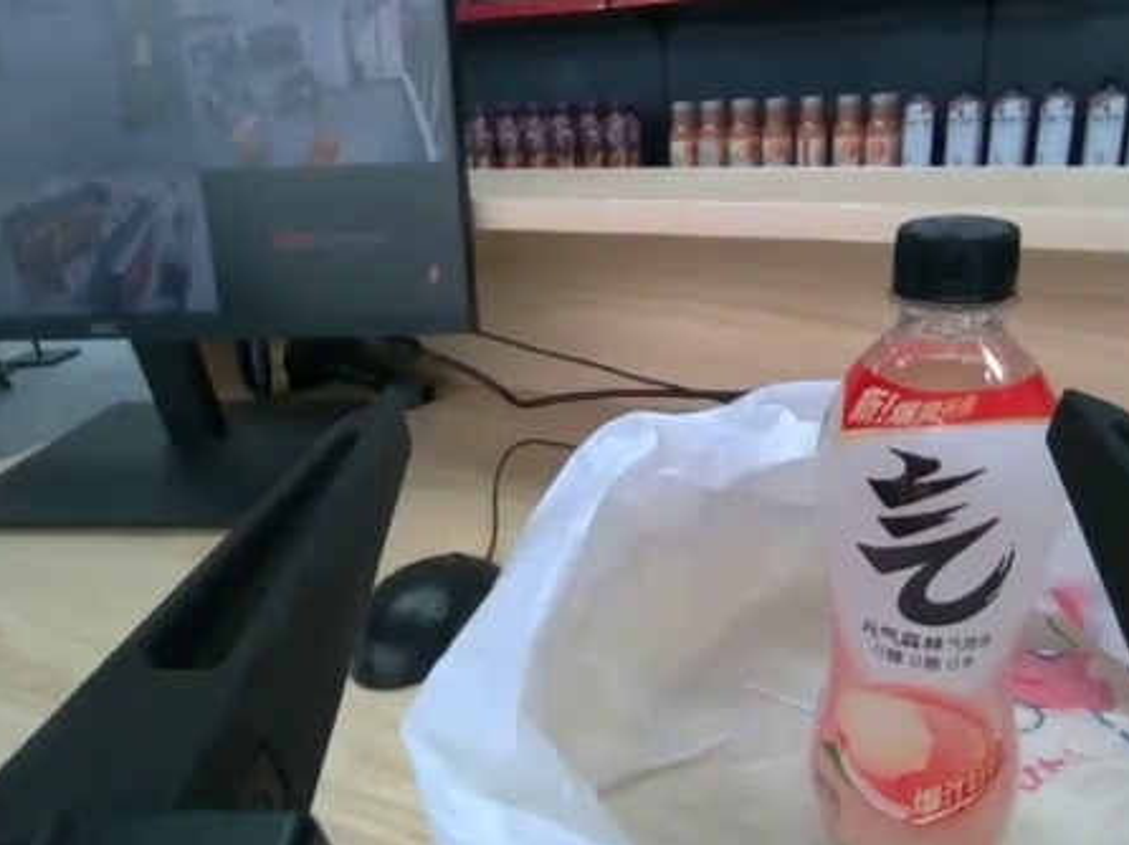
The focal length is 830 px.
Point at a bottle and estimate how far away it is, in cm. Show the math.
Pixel: (932, 631)
Endpoints: (832, 539), (1052, 543)
Apparent size = sqrt((1052 - 832)^2 + (543 - 539)^2) = 220 px
Physical size ≈ 5.5 cm
Distance = focal length * physical size / apparent size = 830 * 5.5 / 220 = 20.8 cm
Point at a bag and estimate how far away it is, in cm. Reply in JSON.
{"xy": [626, 661], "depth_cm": 33.3}
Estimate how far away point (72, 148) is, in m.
0.507
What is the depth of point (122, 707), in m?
0.070
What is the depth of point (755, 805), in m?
0.306
